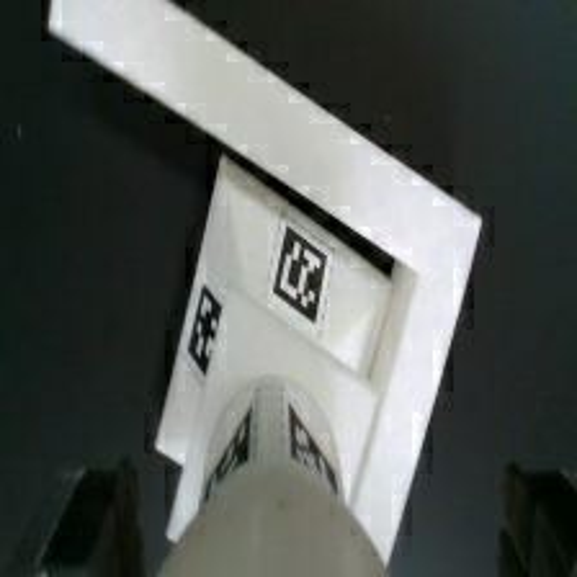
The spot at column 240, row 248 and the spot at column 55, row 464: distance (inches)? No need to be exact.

5 inches

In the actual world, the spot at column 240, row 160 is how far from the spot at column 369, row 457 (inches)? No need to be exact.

4 inches

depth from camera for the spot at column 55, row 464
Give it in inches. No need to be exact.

8 inches

